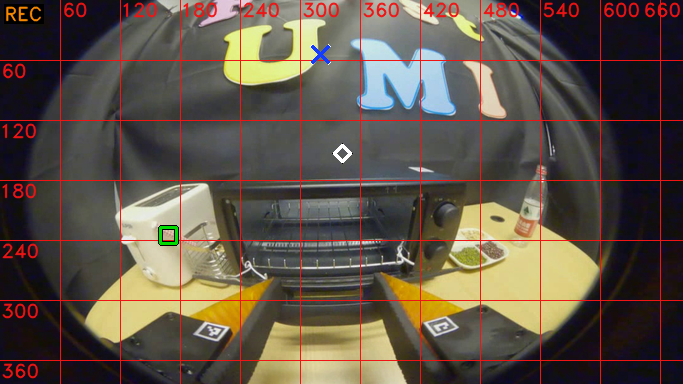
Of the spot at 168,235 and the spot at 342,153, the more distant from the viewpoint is the spot at 342,153.
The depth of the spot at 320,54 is 48.7 centimeters.
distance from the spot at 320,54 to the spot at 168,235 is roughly 67.7 centimeters
